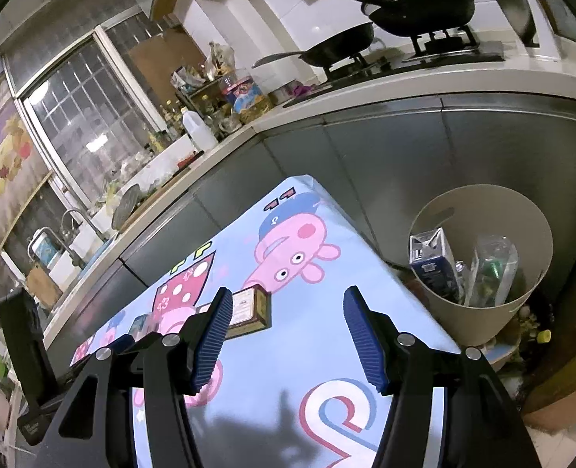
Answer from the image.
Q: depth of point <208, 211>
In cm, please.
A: Looking through the camera, point <208, 211> is about 93.3 cm away.
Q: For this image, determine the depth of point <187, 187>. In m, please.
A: The range from the camera to point <187, 187> is 0.864 m.
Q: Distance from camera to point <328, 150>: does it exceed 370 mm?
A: Yes
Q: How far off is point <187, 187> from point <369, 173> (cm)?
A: The Euclidean distance from point <369, 173> to point <187, 187> measures 65.4 cm.
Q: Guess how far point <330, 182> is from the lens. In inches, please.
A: Seen from the camera, point <330, 182> lies at a depth of 34.6 in.
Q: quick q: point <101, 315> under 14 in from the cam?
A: No
